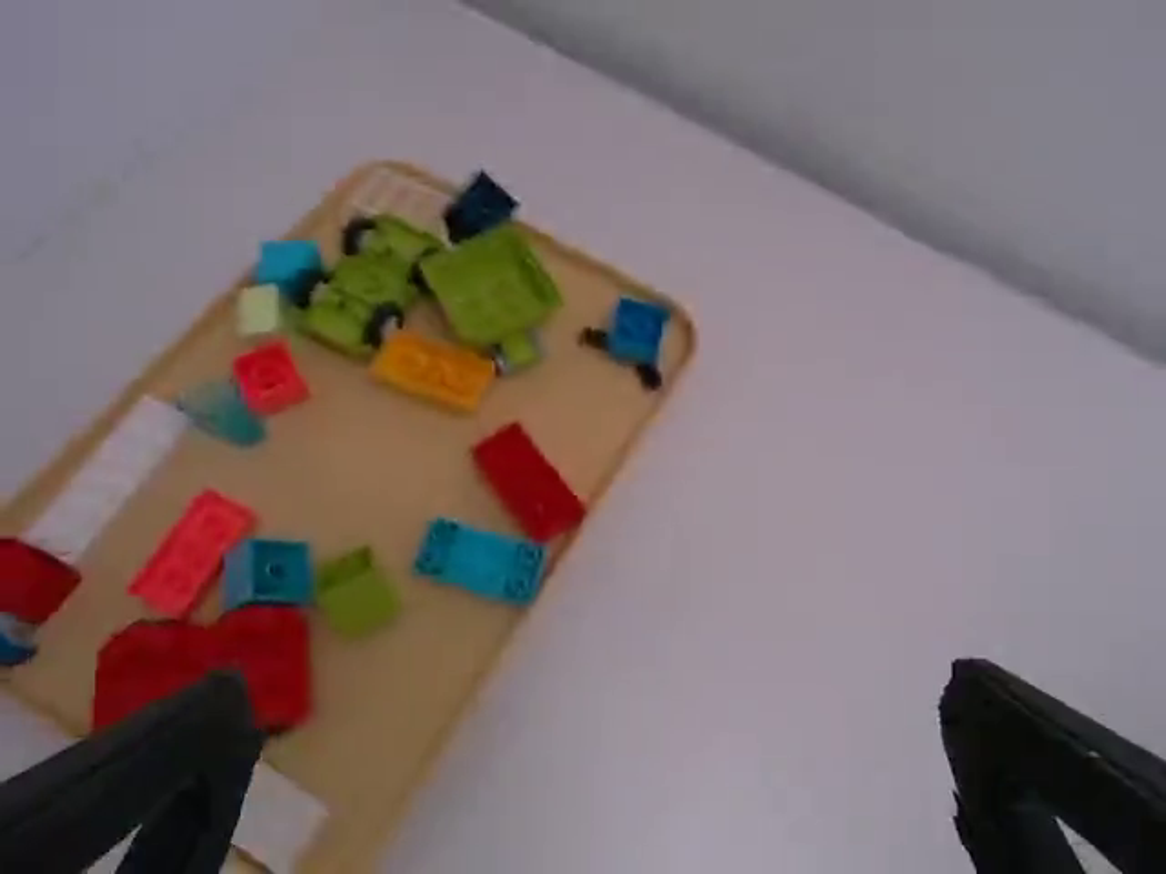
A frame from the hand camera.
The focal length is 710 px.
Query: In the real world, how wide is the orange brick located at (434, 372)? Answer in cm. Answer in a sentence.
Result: The estimated width of the orange brick located at (434, 372) is 3.7 cm.
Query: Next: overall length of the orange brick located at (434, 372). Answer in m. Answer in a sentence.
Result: The real-world length of the orange brick located at (434, 372) comes to approximately 0.067 m.
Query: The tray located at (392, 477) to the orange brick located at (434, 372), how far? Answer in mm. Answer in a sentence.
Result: As the crow flies, the tray located at (392, 477) to the orange brick located at (434, 372) is 66 mm.
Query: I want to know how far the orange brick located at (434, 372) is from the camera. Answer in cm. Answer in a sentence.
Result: The distance from the camera to the orange brick located at (434, 372) is 41.5 cm.
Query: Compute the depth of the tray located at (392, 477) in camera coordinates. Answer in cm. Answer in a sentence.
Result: Looking through the camera, the tray located at (392, 477) is about 40.5 cm away.
